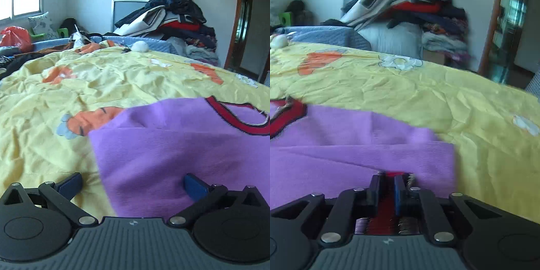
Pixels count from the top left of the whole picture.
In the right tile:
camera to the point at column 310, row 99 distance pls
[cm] I'd say 25.8 centimetres.
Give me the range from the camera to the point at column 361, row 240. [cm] Roughly 5.4 centimetres from the viewpoint.
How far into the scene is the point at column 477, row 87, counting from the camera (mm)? It's 350 millimetres away.
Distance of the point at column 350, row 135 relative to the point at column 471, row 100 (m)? approx 0.208 metres
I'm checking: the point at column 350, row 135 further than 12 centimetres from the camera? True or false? True
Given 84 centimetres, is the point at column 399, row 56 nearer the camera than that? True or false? True
